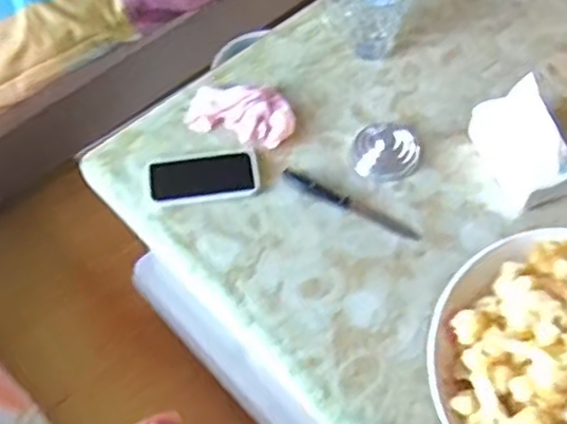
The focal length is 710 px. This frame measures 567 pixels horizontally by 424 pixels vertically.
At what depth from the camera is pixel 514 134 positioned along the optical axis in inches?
40.02

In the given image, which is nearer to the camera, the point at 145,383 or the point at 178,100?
the point at 178,100

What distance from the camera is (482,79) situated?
115.7 cm

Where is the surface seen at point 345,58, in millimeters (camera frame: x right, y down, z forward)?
(101, -246, 1155)

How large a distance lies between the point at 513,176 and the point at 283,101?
1.183ft

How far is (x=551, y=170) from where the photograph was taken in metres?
0.979

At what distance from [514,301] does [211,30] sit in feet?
4.519

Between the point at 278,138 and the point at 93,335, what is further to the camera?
the point at 93,335

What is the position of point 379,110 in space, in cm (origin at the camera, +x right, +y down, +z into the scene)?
(15.1, -15.9, 111.7)

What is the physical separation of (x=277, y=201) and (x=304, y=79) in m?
0.241

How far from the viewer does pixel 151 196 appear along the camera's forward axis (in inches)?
40.33

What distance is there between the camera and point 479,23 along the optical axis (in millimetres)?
1192

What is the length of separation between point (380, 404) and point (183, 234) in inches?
14.28

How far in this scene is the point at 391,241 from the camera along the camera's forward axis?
3.271ft

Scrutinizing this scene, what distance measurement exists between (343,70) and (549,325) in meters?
0.783

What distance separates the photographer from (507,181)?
1017 millimetres

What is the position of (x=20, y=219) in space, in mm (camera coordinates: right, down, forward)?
(-599, 19, 1627)

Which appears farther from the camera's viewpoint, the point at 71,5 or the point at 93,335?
the point at 93,335

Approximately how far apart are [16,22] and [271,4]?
2.157ft

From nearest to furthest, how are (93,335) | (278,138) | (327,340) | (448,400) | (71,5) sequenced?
1. (448,400)
2. (327,340)
3. (278,138)
4. (71,5)
5. (93,335)

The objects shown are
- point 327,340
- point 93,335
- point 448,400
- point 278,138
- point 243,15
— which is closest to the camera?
point 448,400

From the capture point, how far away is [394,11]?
1141 millimetres

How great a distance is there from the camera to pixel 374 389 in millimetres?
879
